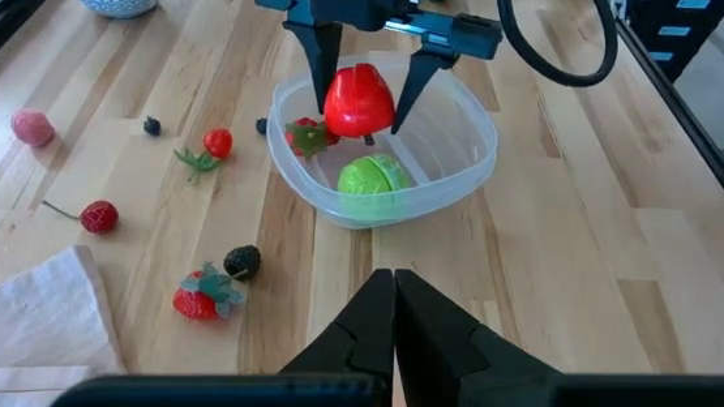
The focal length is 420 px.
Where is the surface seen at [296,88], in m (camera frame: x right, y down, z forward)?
(-0.055, -0.097, 0.360)

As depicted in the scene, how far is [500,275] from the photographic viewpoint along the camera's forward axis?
0.31m

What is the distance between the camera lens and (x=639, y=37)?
27.70 inches

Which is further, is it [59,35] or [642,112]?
[59,35]

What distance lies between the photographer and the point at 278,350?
0.885 feet

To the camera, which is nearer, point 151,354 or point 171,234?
point 151,354

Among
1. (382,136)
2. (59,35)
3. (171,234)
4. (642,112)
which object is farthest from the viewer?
(59,35)

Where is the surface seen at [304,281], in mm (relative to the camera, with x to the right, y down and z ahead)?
(-41, 56, 302)

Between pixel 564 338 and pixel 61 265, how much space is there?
0.35 metres

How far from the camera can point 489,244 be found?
0.33 metres

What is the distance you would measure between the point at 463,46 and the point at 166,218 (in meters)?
0.25

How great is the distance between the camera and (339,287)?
0.985 feet

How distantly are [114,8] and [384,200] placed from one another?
0.44 m

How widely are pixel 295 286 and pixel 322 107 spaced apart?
14.0 cm

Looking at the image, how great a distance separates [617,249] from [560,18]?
371mm

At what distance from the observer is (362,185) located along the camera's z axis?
0.30 meters

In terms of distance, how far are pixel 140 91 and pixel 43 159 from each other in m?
0.11

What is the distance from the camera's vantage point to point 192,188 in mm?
353

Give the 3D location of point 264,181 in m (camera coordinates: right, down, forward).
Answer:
(-0.083, -0.018, 0.361)

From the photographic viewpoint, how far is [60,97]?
42.3 centimetres

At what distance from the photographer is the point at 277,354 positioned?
0.27m

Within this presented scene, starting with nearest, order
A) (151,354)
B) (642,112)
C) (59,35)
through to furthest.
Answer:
1. (151,354)
2. (642,112)
3. (59,35)

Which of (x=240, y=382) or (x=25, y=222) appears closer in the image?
(x=240, y=382)
